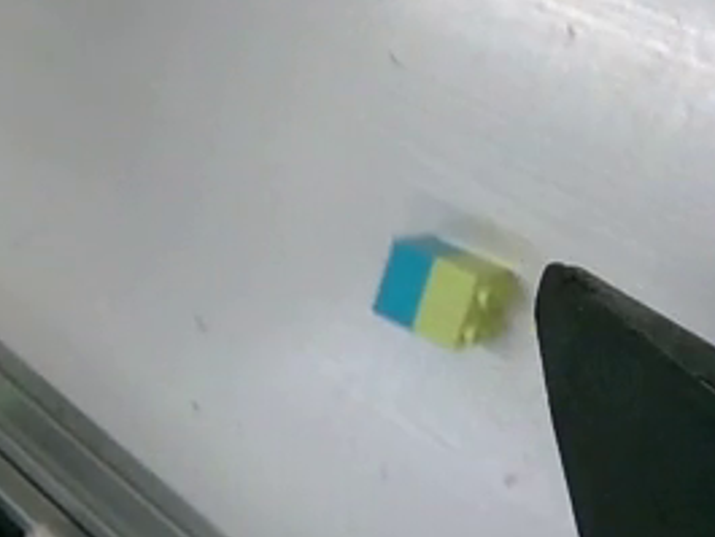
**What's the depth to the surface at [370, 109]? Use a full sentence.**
Seen from the camera, the surface at [370, 109] lies at a depth of 45.8 cm.

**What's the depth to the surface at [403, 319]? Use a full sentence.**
Seen from the camera, the surface at [403, 319] lies at a depth of 42.4 cm.

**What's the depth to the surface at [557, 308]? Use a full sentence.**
Seen from the camera, the surface at [557, 308] lies at a depth of 14.3 cm.

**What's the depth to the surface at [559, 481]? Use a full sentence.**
Seen from the camera, the surface at [559, 481] lies at a depth of 43.2 cm.

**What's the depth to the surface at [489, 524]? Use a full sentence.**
Seen from the camera, the surface at [489, 524] lies at a depth of 44.9 cm.

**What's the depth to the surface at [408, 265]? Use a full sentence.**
Seen from the camera, the surface at [408, 265] lies at a depth of 42.1 cm.

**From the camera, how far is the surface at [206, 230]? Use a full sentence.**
The range from the camera to the surface at [206, 230] is 50.9 cm.

